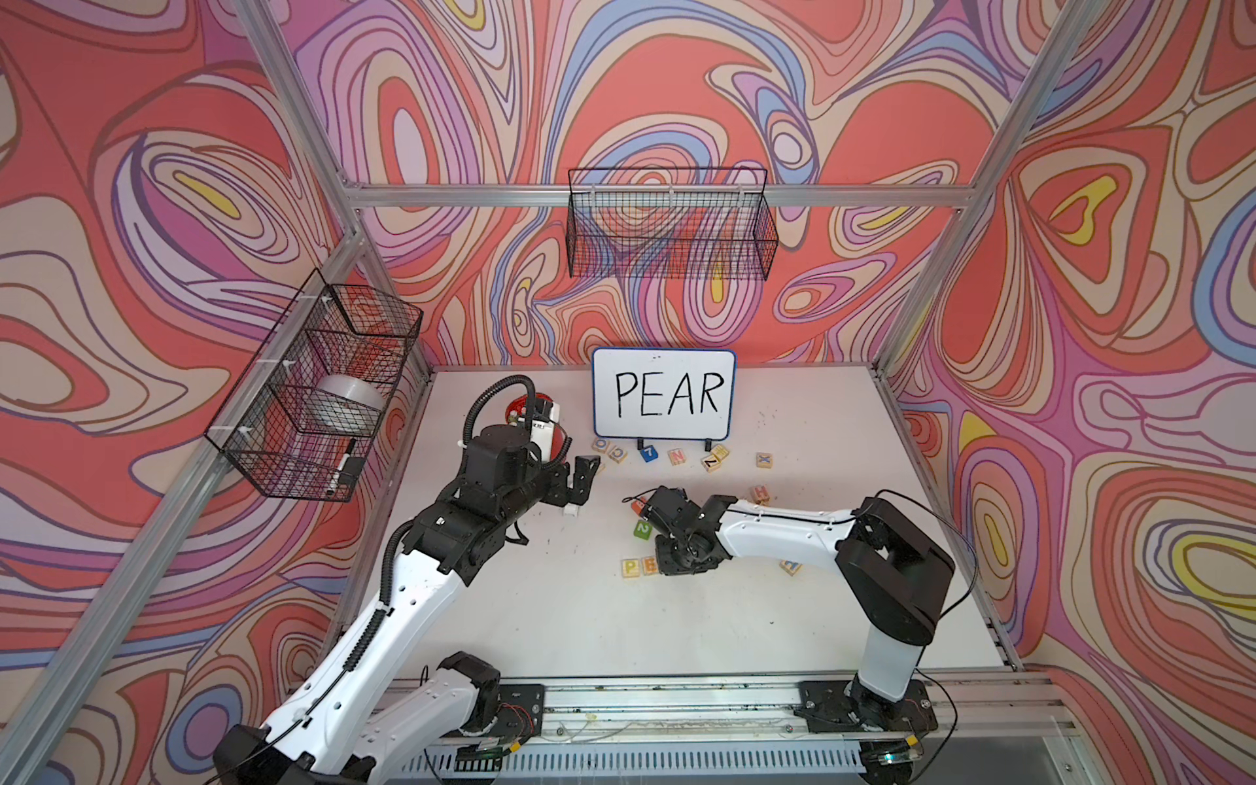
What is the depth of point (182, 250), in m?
0.593
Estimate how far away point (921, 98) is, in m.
0.811
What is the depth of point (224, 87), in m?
0.664
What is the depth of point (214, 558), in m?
0.644
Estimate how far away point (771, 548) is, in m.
0.579
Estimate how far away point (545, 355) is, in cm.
123.7
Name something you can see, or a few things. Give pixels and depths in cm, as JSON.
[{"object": "white tape roll in basket", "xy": [340, 403], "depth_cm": 70.8}]
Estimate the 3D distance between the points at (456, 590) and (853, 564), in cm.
39.7
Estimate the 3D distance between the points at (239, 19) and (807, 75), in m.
0.859
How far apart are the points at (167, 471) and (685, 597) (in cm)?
77.2
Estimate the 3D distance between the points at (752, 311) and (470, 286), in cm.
66.0
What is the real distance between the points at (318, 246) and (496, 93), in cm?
41.5
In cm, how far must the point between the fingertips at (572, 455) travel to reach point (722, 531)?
25.8
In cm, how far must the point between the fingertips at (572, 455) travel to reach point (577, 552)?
26.7
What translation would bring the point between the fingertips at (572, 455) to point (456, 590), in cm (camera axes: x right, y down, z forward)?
-8.4, 11.4, -25.8
